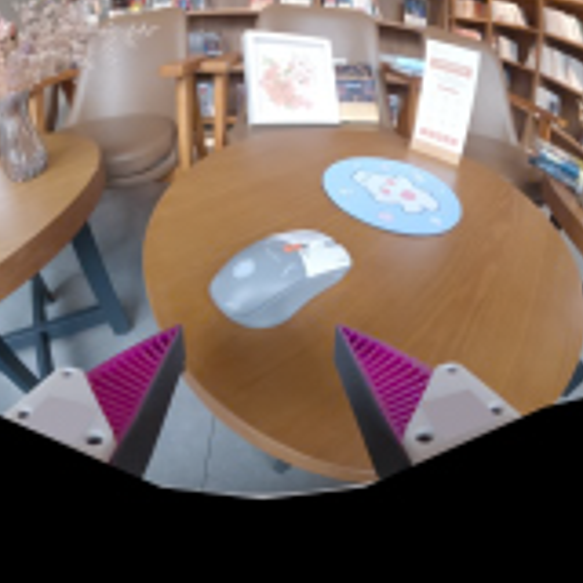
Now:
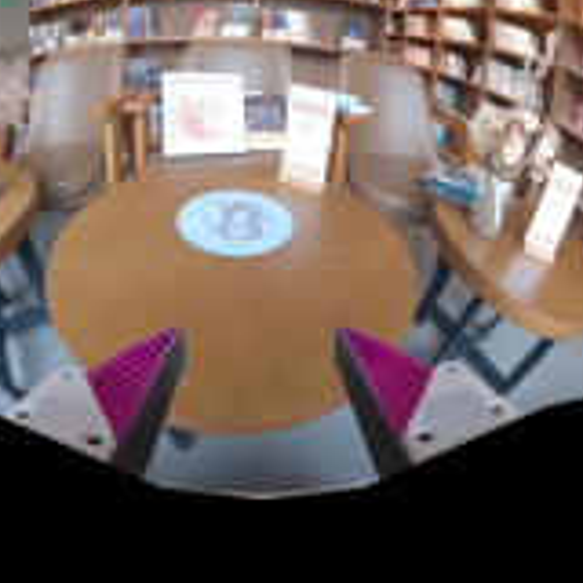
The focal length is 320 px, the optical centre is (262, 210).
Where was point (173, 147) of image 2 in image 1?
[259, 114]
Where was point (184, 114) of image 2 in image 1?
[270, 78]
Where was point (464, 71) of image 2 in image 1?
[516, 55]
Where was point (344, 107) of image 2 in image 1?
hidden
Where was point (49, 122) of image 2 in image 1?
[100, 92]
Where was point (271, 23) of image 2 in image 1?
out of view
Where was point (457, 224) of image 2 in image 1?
[571, 202]
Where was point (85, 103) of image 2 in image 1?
[145, 70]
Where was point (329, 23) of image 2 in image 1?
[390, 0]
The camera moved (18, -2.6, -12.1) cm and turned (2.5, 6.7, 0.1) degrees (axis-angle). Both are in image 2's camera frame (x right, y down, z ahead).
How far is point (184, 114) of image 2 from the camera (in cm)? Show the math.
Same point in image 1: (270, 78)
Lens distortion: too large to triangulate
Depth by eye ≈ 101.6 cm
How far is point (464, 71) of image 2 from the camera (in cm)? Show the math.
Same point in image 1: (516, 55)
Lens distortion: too large to triangulate
Depth by eye ≈ 235.9 cm
